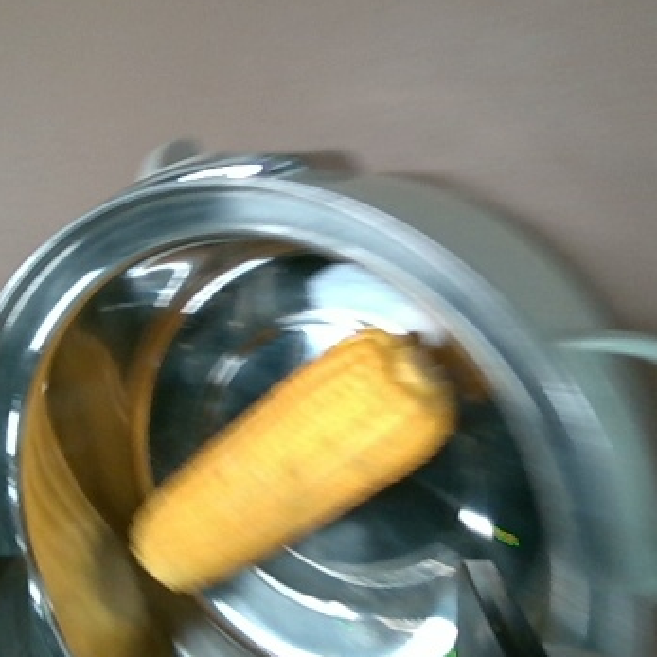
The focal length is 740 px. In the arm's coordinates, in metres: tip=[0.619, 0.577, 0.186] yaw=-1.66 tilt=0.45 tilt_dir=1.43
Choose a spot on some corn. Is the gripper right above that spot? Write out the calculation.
Corn: pixel (362, 413)
Where the gripper would land: (374, 473)
Error right in the image ≈ -0.002 m
Error up in the image ≈ 0.020 m
Image right, in the arm's axes = (cos(yaw), sin(yaw)) = (cos(-1.66), sin(-1.66)) = (-0.089, -0.996)
Image up, in the arm's axes = (-sin(yaw), cos(yaw)) = (0.996, -0.089)
Move = error right × image right + error up × image up = -0.002 × (-0.089, -0.996) + 0.020 × (0.996, -0.089) = (0.020, 0.000) m
Target = tip + move = (0.619, 0.577) + (0.020, 0.000) = (0.639, 0.577) m
Length of the move = √(0.020² + 0.000²) = 0.02000 m
Lined up (within 0.02 m)? 0.02000 ≥ 0.02, so no
